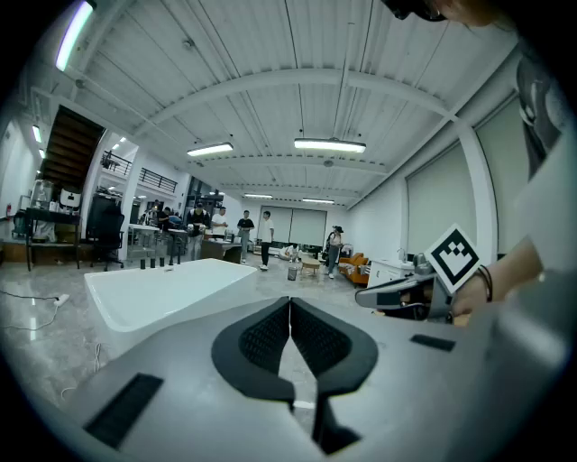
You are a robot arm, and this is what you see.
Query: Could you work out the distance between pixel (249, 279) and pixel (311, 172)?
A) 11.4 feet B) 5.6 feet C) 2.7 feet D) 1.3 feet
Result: A
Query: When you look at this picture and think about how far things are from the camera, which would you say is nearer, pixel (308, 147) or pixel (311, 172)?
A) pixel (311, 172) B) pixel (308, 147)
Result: B
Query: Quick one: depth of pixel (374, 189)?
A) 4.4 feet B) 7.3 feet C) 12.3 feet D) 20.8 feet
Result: C
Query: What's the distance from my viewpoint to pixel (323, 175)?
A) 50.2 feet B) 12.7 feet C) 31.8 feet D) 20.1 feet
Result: B
